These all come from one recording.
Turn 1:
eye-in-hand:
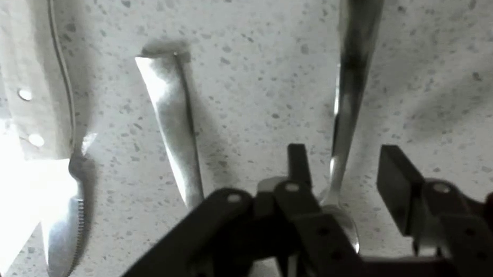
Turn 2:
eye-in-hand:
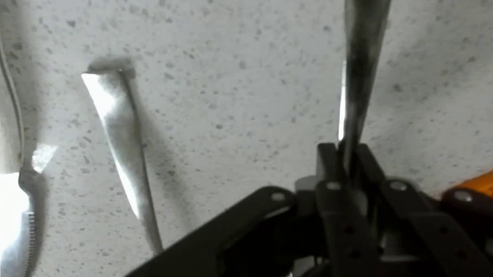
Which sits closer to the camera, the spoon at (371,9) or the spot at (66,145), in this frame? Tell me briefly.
The spoon at (371,9), by the look of it.

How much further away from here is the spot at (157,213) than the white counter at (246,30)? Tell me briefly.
The gap is 6.3 cm.

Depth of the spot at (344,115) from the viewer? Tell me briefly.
The camera is 16.1 cm from the spot at (344,115).

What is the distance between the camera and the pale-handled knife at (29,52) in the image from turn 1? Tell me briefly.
Approximately 14.8 cm.

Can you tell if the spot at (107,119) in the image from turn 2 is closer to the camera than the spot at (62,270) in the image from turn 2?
yes

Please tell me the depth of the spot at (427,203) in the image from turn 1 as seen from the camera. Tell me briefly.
Its depth is about 11.5 cm.

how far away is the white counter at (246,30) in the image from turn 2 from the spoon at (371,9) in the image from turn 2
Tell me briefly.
Estimated: 5.0 cm.

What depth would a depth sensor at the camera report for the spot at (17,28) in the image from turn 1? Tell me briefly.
It's roughly 14.2 cm from the lens.

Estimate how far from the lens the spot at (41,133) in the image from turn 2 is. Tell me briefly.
Roughly 18.9 cm.

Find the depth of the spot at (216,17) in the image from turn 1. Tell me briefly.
Roughly 14.7 cm from the viewpoint.

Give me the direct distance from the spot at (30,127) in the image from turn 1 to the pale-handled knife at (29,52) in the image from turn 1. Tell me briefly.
Straight line: 3.8 cm.

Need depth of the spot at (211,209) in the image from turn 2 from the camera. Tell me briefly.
About 22.0 cm from the camera.

